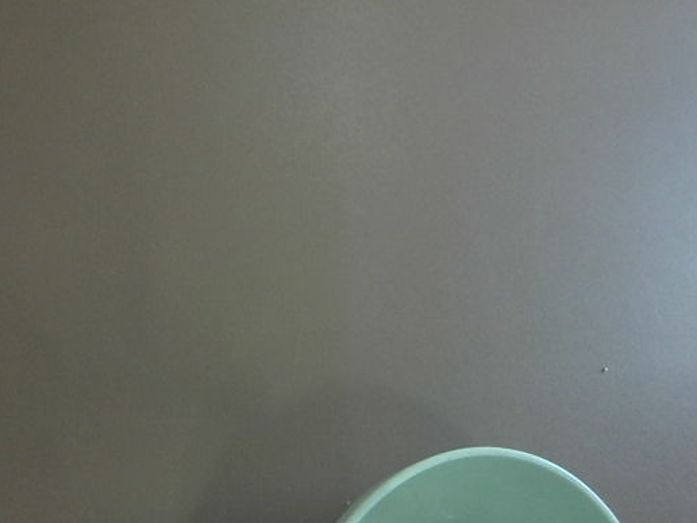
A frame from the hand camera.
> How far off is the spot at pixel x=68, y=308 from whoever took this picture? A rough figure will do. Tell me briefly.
The range from the camera to the spot at pixel x=68, y=308 is 0.23m.
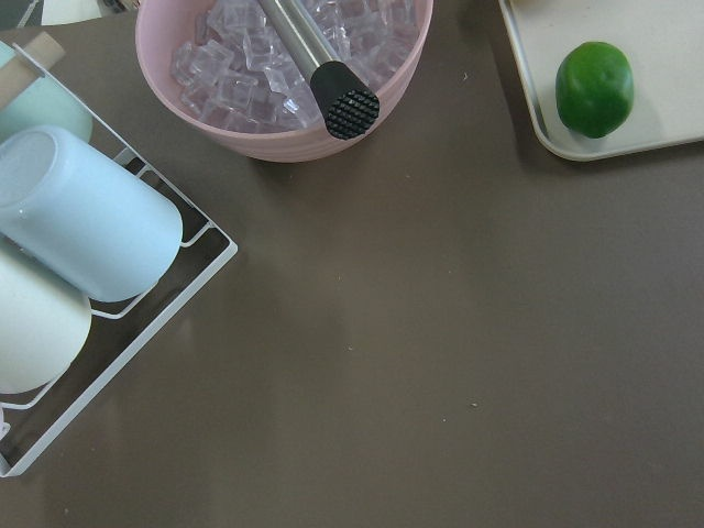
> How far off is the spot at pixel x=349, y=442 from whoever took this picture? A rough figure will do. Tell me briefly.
The range from the camera to the spot at pixel x=349, y=442 is 0.34m.
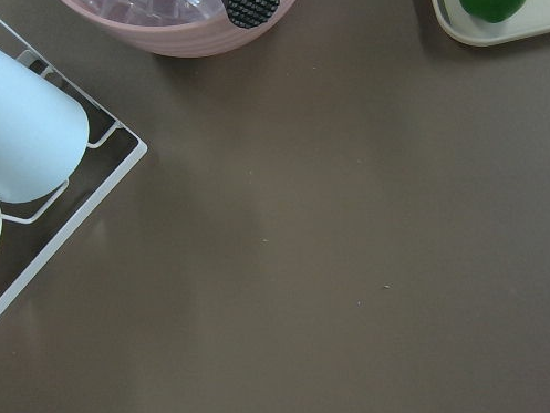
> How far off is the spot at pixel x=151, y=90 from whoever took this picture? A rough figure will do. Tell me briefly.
The range from the camera to the spot at pixel x=151, y=90 is 0.41m.
